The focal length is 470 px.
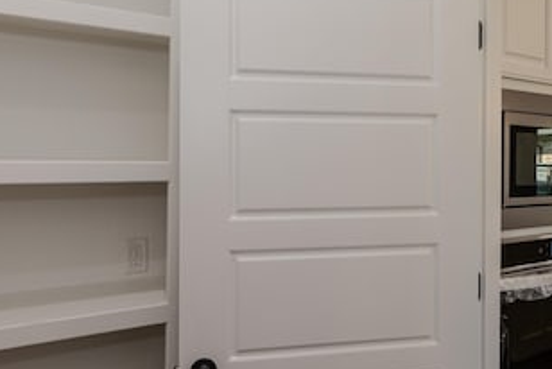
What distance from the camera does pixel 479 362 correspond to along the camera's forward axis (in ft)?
4.74

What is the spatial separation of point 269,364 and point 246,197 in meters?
0.46

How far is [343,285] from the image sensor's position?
135cm

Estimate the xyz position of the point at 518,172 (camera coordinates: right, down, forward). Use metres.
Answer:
(0.86, -0.04, 1.57)

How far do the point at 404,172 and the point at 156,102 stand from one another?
92 centimetres

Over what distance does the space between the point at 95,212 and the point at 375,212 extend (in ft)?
3.11

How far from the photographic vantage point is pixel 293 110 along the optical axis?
1.31 metres

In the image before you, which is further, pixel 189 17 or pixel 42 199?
pixel 42 199

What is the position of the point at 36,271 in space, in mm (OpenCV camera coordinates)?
(-735, 266, 1621)

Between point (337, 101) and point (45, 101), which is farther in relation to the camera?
point (45, 101)

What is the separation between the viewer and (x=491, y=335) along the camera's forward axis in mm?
1517

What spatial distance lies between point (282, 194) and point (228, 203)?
0.48 feet

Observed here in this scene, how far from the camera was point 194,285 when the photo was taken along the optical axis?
1312 millimetres

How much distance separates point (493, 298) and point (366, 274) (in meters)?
0.50

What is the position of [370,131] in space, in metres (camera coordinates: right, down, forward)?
(0.28, -0.15, 1.33)

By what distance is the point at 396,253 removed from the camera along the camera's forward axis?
136 centimetres

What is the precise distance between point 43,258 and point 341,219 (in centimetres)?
97

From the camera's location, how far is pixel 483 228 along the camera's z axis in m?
1.45

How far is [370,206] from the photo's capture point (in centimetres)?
134

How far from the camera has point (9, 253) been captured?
159 centimetres
